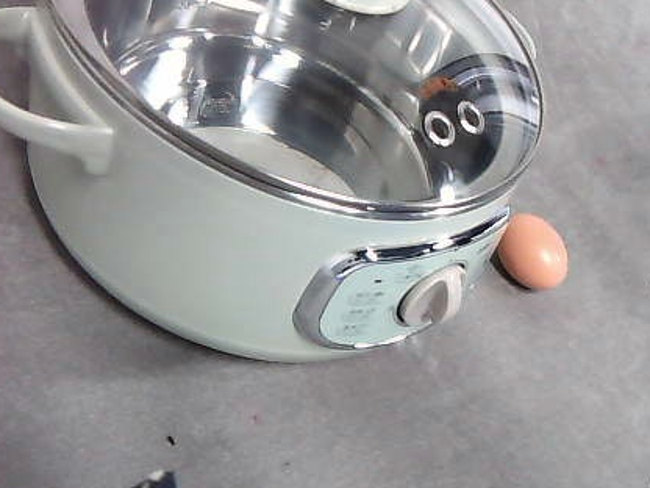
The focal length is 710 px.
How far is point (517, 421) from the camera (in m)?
0.436
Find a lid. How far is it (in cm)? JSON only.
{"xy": [305, 83], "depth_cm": 44.0}
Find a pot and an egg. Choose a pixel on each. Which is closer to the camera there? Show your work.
Pot: at (203, 255), depth ≈ 29.8 cm
Egg: at (533, 251), depth ≈ 48.3 cm
Compare the depths: 29.8 < 48.3
Closer: pot
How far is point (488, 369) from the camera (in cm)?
44.8
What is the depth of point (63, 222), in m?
0.331
